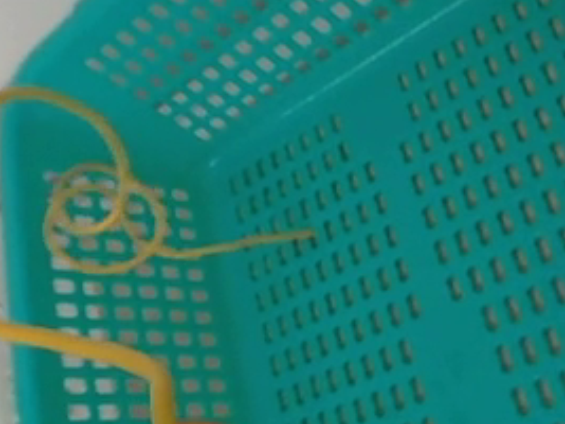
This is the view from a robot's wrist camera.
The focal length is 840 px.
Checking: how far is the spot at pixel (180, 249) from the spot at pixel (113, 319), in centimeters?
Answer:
roughly 5.4 cm
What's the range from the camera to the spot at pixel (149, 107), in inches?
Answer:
roughly 14.6 in
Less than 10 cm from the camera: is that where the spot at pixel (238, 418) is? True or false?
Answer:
false
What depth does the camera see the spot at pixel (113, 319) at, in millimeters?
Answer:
roughly 352 mm
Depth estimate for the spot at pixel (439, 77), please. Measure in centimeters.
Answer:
roughly 34.7 cm
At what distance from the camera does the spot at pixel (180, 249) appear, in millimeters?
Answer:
roughly 391 mm
